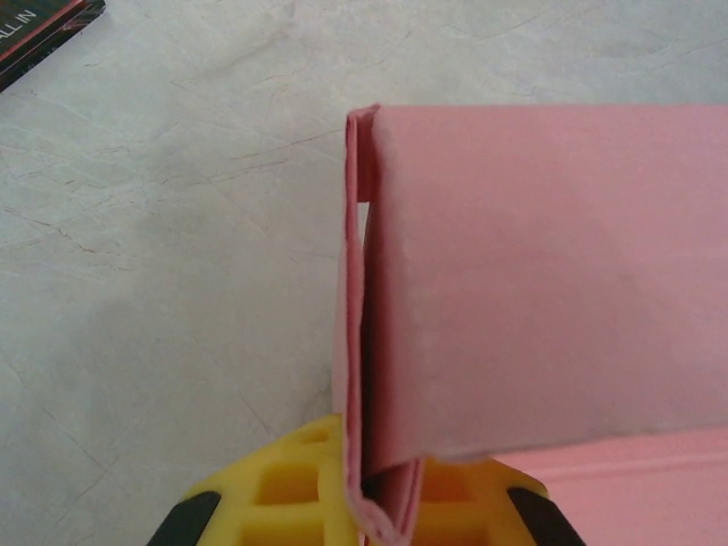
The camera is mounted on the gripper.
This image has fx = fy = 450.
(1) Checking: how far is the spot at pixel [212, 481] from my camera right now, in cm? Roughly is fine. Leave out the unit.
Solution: 7
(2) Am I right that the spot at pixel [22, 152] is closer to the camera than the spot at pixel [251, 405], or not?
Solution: No
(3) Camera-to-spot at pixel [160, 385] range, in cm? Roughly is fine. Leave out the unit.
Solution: 14
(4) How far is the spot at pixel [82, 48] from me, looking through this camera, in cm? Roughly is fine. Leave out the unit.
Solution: 19
